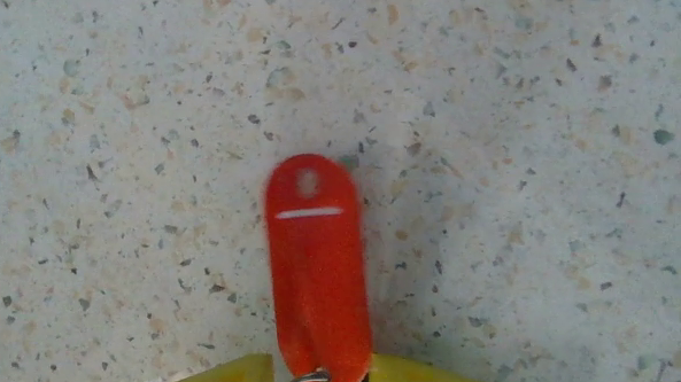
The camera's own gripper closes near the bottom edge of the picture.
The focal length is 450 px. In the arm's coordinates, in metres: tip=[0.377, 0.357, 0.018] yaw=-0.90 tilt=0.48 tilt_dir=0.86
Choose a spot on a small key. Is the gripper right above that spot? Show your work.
Small key: pixel (316, 266)
Spot straight below the gripper: (322, 375)
Error right in the image: about 0.000 m
Error up in the image: about 0.024 m
Image right, in the arm's axes = (cos(yaw), sin(yaw)) = (cos(-0.90), sin(-0.90)) = (0.622, -0.783)
Image up, in the arm's axes = (-sin(yaw), cos(yaw)) = (0.783, 0.622)
Move = error right * image right + error up * image up = 0.000 * (0.622, -0.783) + 0.024 * (0.783, 0.622) = (0.019, 0.015) m
New position = tip + move = (0.377, 0.357) + (0.019, 0.015) = (0.396, 0.372) m
Length of the move = sqrt(0.019^2 + 0.015^2) = 0.024 m
Lined up (within 0.02 m)? 0.024 >= 0.02, so no
